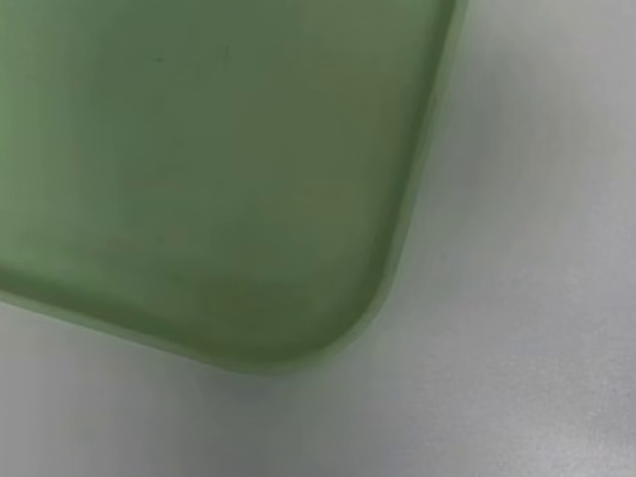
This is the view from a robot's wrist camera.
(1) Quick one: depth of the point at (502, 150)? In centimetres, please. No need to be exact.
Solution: 23 cm from the camera.
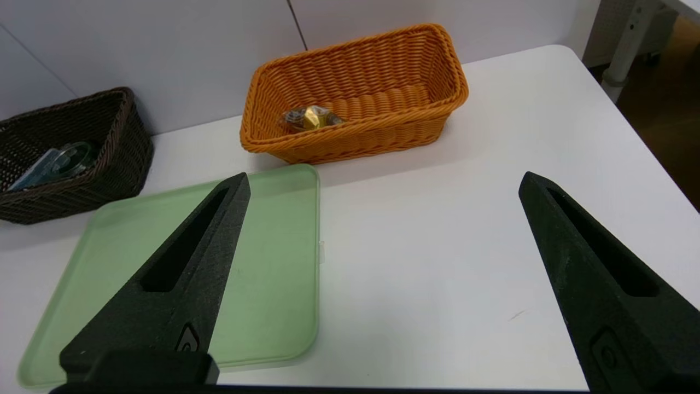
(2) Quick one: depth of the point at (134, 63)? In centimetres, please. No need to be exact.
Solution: 56 cm from the camera.
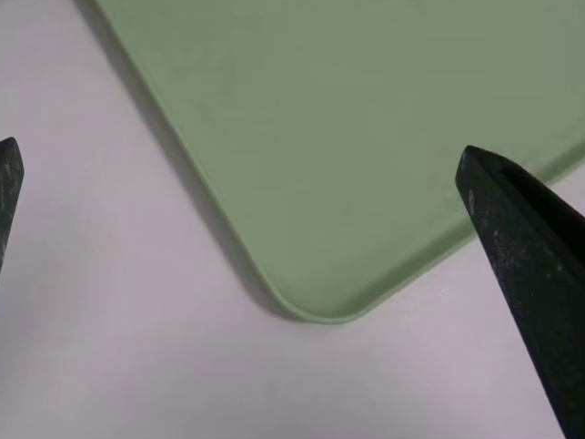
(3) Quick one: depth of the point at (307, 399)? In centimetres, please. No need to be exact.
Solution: 29 cm from the camera.
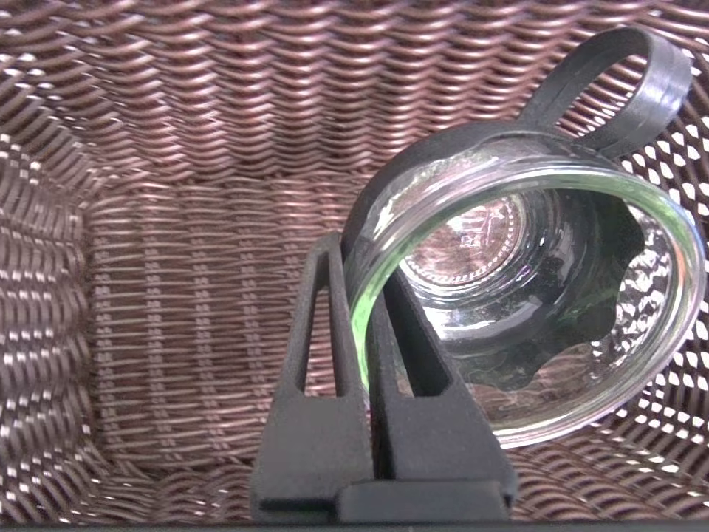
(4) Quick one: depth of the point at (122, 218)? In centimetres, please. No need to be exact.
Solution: 21 cm from the camera.
